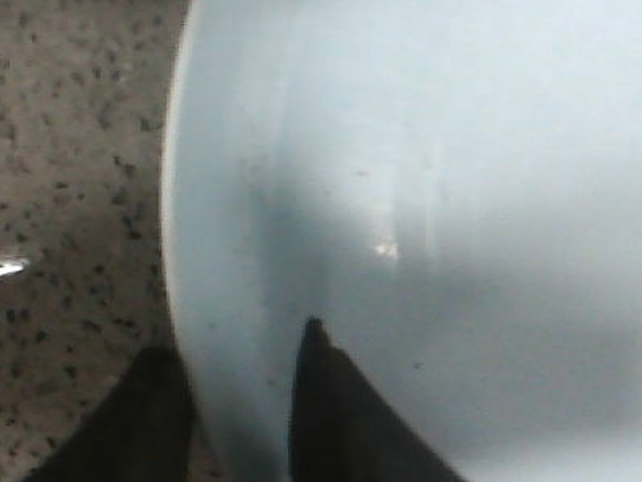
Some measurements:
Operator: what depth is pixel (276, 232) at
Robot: 124mm.
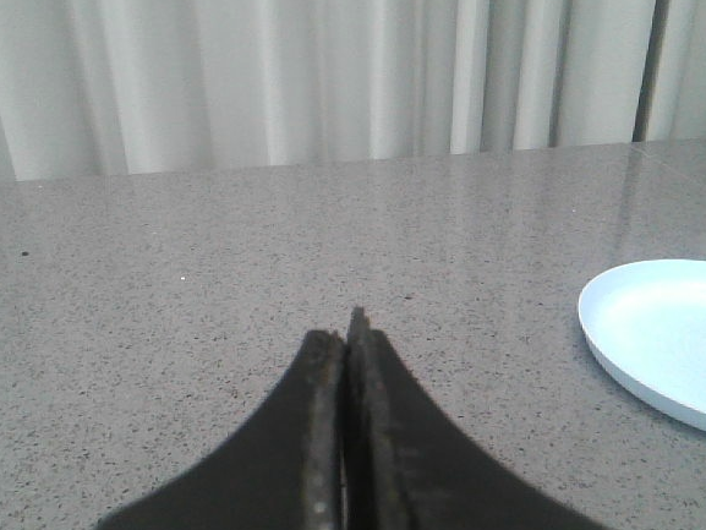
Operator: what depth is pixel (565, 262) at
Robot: 506mm.
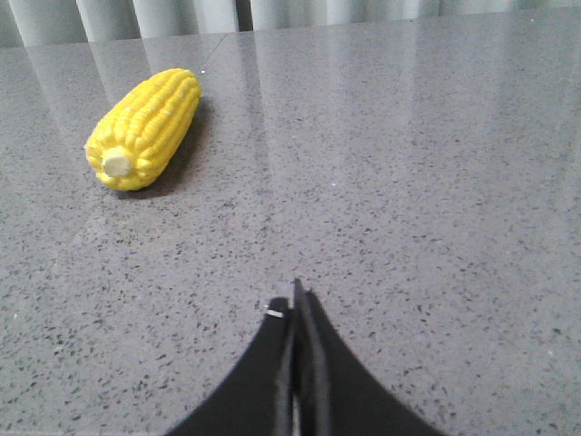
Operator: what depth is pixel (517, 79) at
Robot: 409mm.
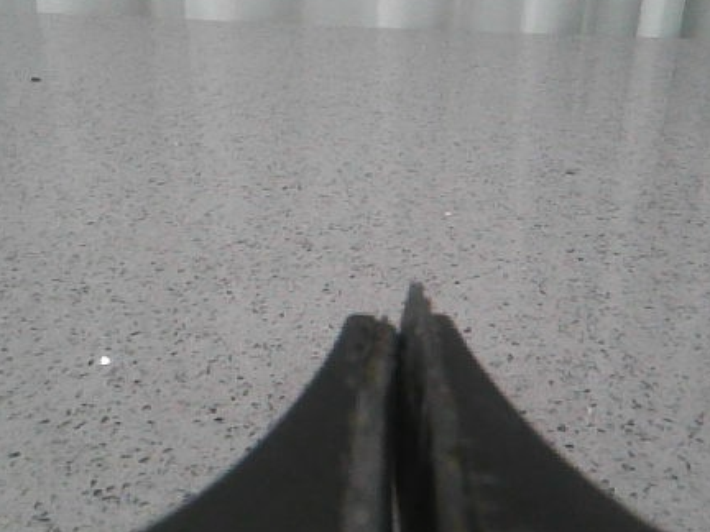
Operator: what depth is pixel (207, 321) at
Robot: 286mm.
